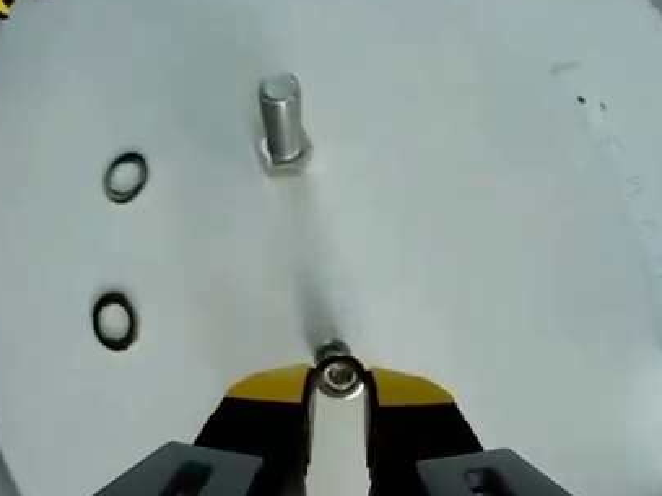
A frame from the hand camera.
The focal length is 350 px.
The small washer at (339, 378) sits 12.1 centimeters from the camera.
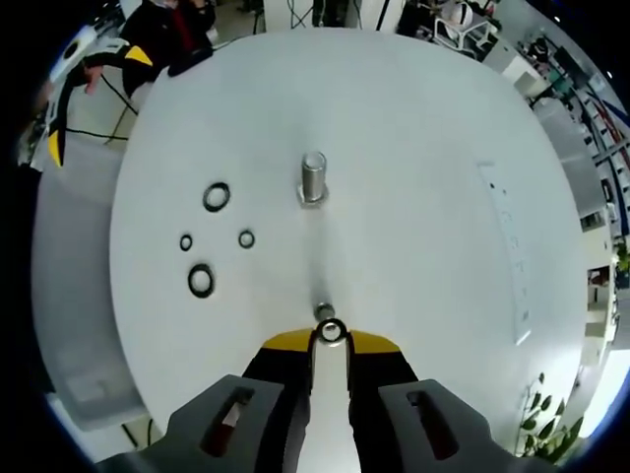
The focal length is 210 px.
The small upright bolt at (322, 312) sits 18.5 centimeters from the camera.
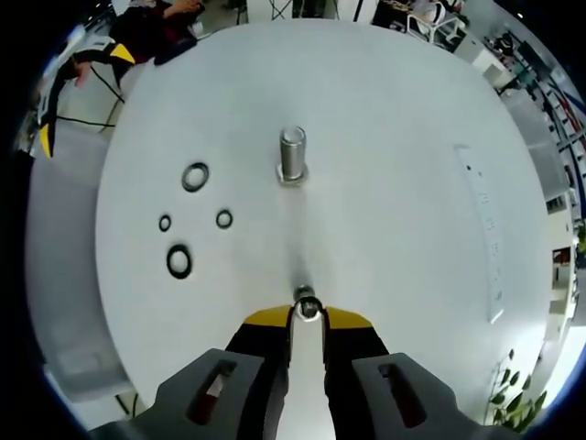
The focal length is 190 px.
The spot at pixel (424, 187) sits 19.5 centimeters from the camera.
